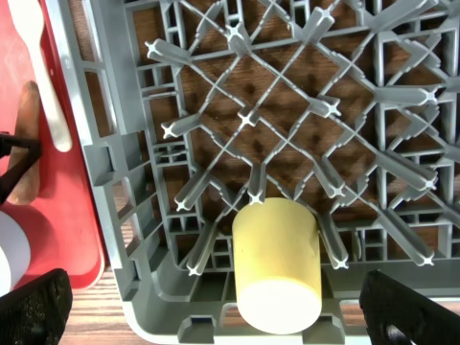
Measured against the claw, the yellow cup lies right.
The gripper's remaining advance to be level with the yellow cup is 0.093 metres.
